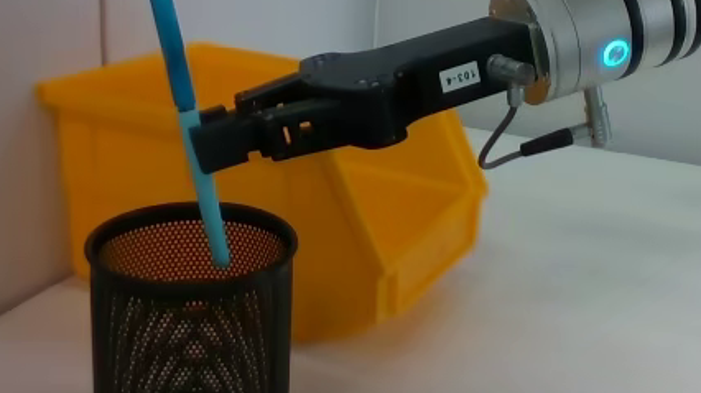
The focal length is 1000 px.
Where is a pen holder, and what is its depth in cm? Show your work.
Position in the image: (188, 332)
Endpoints: (94, 360), (288, 360)
Span in pixels = 288 - 94 = 194 px
Real span ≈ 7.5 cm
Distance from the camera = focal length * real span / span in pixels = 1000 * 7.5 / 194 = 38.7 cm
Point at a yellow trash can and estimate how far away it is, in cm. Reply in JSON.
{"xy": [385, 217], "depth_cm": 63.1}
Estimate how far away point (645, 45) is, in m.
0.410
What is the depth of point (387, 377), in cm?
51.6
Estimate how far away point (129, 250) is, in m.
0.429
